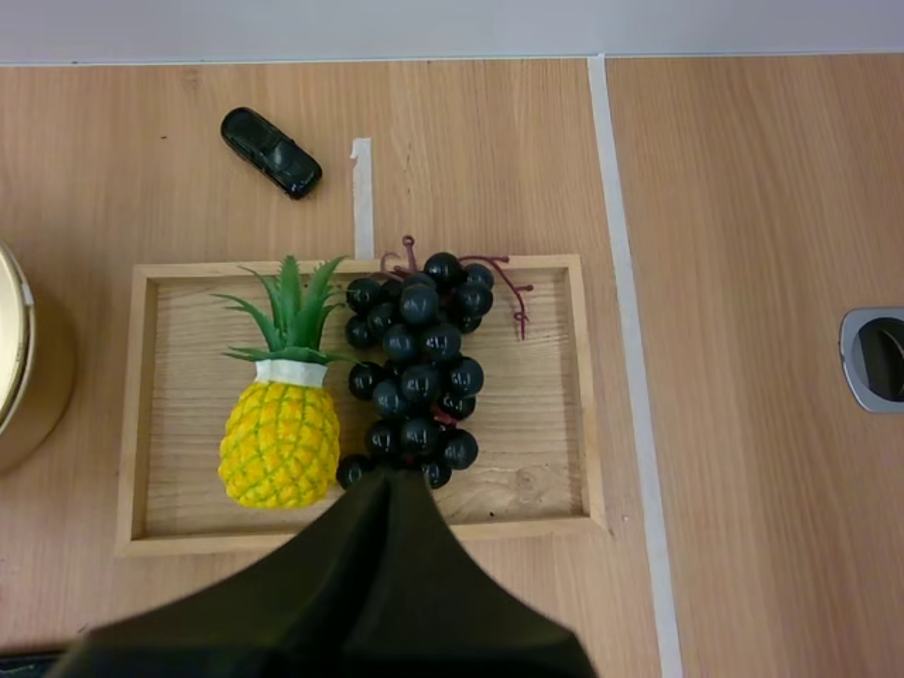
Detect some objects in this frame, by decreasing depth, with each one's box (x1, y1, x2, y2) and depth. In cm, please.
- black toy car: [220, 107, 322, 199], 33.4 cm
- wooden tray: [116, 256, 603, 555], 31.9 cm
- round beige container: [0, 243, 75, 473], 27.7 cm
- black grape bunch: [338, 236, 533, 489], 26.8 cm
- yellow toy pineapple: [216, 256, 343, 509], 25.9 cm

